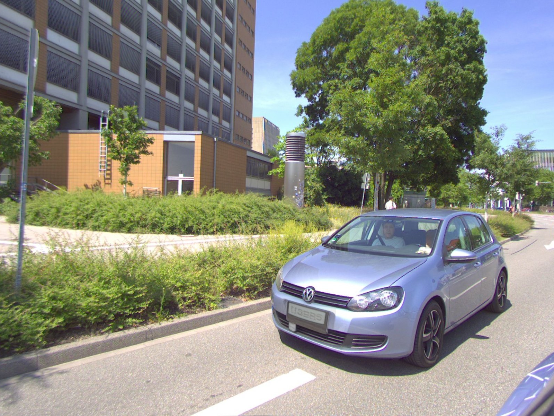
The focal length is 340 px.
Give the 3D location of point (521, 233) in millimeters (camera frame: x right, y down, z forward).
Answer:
(13627, 1339, 19822)

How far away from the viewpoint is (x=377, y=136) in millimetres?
8473

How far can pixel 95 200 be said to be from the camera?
43.6 ft

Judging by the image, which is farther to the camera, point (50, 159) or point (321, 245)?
point (50, 159)

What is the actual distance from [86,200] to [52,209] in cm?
123

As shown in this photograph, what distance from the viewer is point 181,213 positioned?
488 inches

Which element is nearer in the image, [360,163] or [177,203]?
[360,163]

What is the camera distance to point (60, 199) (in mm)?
13911

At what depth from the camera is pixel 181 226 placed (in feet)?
40.5

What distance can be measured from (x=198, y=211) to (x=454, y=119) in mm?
21428

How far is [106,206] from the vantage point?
13.1 meters

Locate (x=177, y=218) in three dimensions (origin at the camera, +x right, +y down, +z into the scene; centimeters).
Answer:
(-362, 35, 1236)

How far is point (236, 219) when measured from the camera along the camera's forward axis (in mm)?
12861

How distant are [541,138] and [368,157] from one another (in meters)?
24.0

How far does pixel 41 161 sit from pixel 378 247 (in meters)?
20.1

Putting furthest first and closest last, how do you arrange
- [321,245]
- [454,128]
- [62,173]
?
[454,128], [62,173], [321,245]

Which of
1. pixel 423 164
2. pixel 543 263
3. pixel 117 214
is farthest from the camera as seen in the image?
pixel 423 164

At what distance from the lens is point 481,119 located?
27.0m

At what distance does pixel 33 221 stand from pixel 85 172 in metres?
9.19

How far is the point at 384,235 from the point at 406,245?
1.17ft

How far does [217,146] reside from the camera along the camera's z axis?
2206cm

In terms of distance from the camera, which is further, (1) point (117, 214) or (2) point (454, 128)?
(2) point (454, 128)

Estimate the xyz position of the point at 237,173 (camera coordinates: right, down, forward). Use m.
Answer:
(-2.91, -2.38, 24.71)
